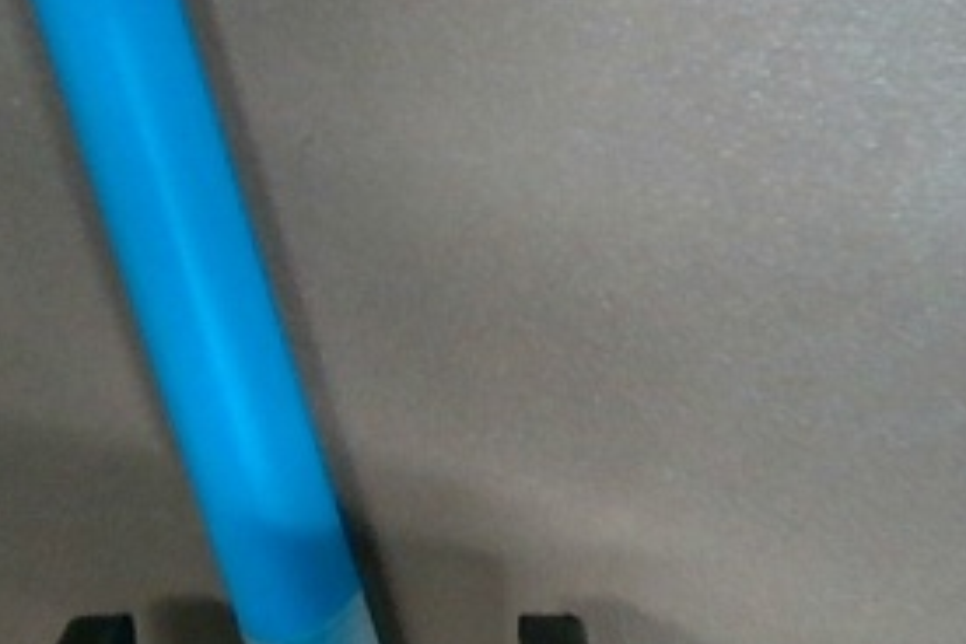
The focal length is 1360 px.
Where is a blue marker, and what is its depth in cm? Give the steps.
Pixel: (180, 309)
Edges: (148, 362), (282, 319)
Apparent span = sqrt((282 - 148)^2 + (362 - 319)^2) = 141 px
Actual span: about 1.5 cm
Distance = focal length * actual span / apparent span = 1360 * 1.5 / 141 = 14.5 cm
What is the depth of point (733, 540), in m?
0.163
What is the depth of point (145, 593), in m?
0.165
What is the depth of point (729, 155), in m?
0.156
